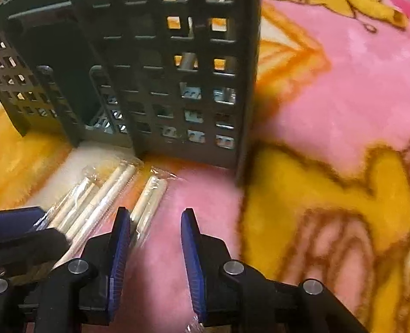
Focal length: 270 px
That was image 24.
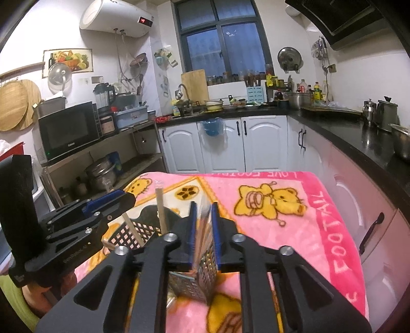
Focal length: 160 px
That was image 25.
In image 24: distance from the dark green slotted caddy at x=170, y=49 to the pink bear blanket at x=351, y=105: 14.6 cm
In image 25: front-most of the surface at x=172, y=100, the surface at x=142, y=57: the surface at x=142, y=57
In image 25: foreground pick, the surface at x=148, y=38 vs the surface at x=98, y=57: the surface at x=98, y=57
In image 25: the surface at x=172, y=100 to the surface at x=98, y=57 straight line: 114.6 cm
